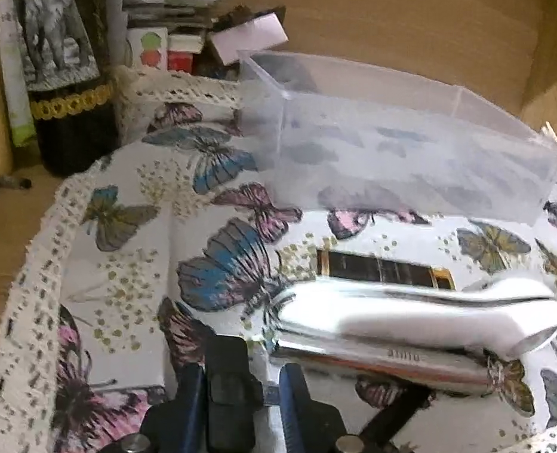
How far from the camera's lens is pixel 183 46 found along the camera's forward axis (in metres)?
0.294

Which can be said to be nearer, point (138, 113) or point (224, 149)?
point (224, 149)

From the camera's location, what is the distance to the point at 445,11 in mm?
406

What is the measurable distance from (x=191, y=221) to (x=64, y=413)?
12.4cm

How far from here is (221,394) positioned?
0.108 m

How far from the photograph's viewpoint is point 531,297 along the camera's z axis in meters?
0.139

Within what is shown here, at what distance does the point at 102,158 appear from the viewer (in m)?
0.251

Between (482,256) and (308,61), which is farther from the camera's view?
(308,61)

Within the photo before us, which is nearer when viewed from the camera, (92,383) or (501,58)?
(92,383)

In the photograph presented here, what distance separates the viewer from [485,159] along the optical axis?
0.752 feet

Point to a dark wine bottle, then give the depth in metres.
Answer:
(64,45), 0.195 metres

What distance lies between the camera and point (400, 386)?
135 mm

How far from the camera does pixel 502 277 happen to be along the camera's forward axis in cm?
15.3

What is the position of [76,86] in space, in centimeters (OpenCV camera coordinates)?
(-13.6, -10.4, 21.6)

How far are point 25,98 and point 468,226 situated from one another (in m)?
0.357

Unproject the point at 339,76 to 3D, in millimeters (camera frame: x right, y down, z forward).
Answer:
(61, -148, 336)

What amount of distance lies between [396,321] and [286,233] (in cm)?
8.9

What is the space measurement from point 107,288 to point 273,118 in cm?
12.4
